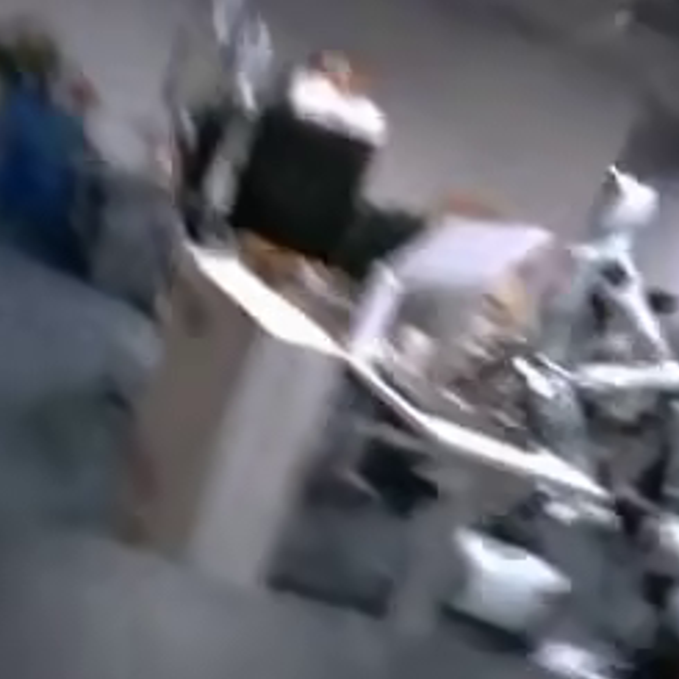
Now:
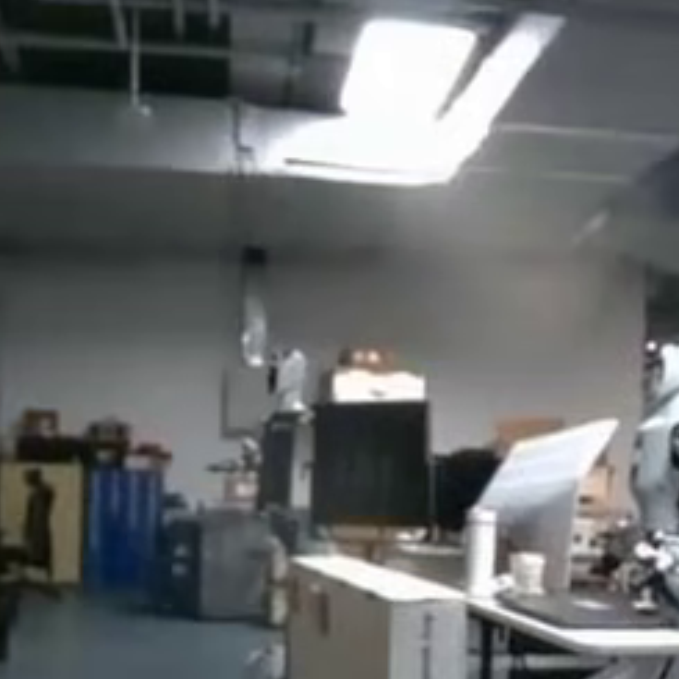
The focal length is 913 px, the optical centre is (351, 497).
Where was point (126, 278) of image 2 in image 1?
out of view
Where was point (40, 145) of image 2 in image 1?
out of view
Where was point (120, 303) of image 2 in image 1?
out of view
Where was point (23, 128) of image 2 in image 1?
out of view
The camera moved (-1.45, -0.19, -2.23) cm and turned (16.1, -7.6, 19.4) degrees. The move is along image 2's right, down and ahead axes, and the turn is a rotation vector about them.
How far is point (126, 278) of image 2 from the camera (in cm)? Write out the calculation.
In image 1: out of view, so can't triangulate
Estimated depth ≈ 721.5 cm
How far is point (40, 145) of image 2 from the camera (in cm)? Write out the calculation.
In image 1: out of view, so can't triangulate
Estimated depth ≈ 607.7 cm
